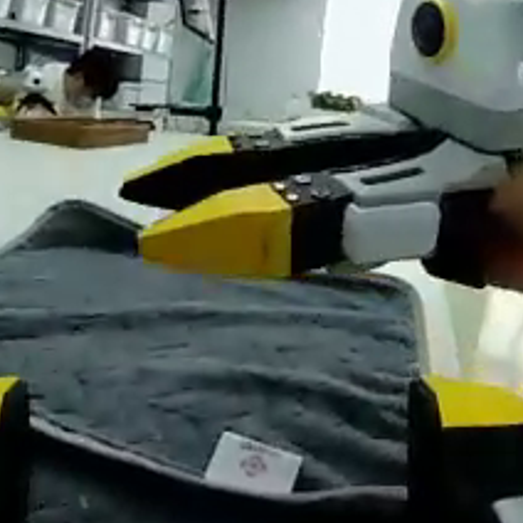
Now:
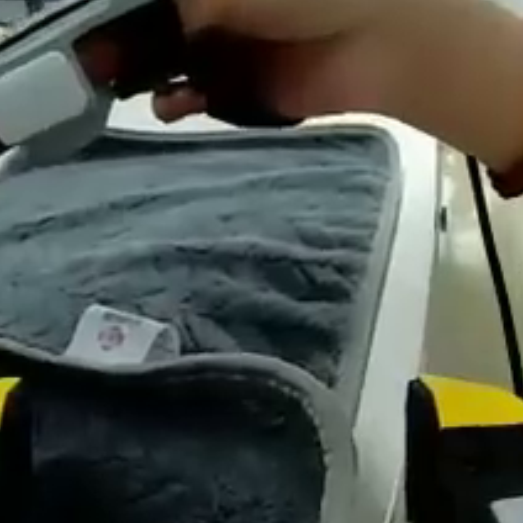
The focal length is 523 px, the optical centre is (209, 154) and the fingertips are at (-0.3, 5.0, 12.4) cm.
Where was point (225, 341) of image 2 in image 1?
[328, 472]
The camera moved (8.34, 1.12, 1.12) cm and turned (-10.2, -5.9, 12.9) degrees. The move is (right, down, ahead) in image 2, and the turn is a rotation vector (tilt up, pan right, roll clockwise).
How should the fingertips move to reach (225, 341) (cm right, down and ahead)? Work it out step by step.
In image 1: (328, 472)
Lens distortion: too large to triangulate
Depth by eye ≈ 18.1 cm
Right of the camera ≈ 0.6 cm
Down from the camera ≈ 6.8 cm
Offset = (right, down, depth) − fingertips = (0.6, 6.8, 18.1) − (-0.3, 5.0, 12.4) = (0.9, 1.8, 5.7) cm
Is that point where the fingertips would close? no
